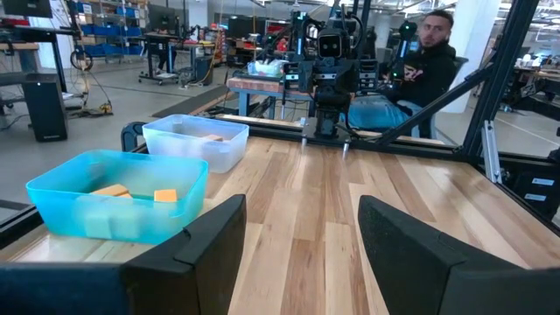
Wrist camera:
Need depth of the orange block near column 168, row 195 from the camera.
39 cm.
In gripper-forward terms, how far away is the teal plastic bin near column 84, row 214 from the tips?
19 cm.
The gripper needs to line up with the teal plastic bin near column 84, row 214; what side-to-side move does that take?
Left by 24 cm.
In the hand cam, gripper up or down to aim squarely at the teal plastic bin near column 84, row 214?
Down.
